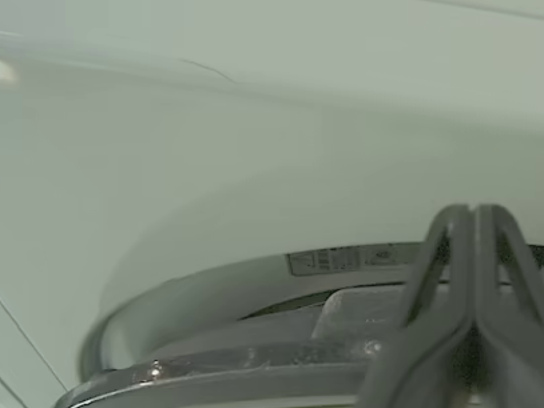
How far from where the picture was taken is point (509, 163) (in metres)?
0.181

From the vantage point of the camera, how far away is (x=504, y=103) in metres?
0.173

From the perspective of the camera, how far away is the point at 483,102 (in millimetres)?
173

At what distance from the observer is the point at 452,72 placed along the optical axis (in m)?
0.178

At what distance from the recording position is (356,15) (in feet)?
0.625

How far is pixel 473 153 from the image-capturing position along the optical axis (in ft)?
0.593

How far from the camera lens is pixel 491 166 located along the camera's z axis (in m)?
0.183

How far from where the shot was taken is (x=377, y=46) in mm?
184

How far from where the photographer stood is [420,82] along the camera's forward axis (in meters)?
0.177
